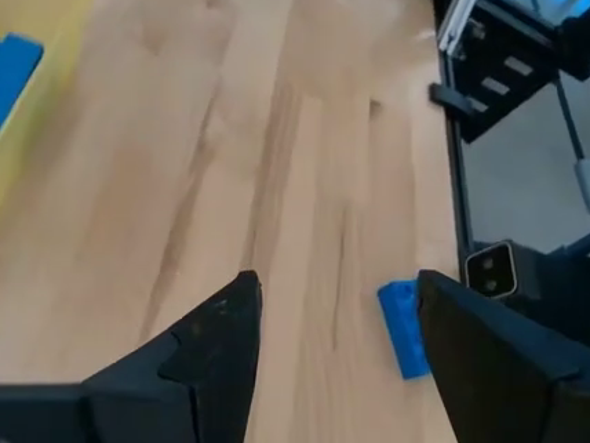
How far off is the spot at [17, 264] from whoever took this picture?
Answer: 9.0 inches
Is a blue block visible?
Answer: yep
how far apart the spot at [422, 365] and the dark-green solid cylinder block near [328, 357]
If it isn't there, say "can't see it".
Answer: can't see it
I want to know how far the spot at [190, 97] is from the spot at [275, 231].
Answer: 4.7 inches
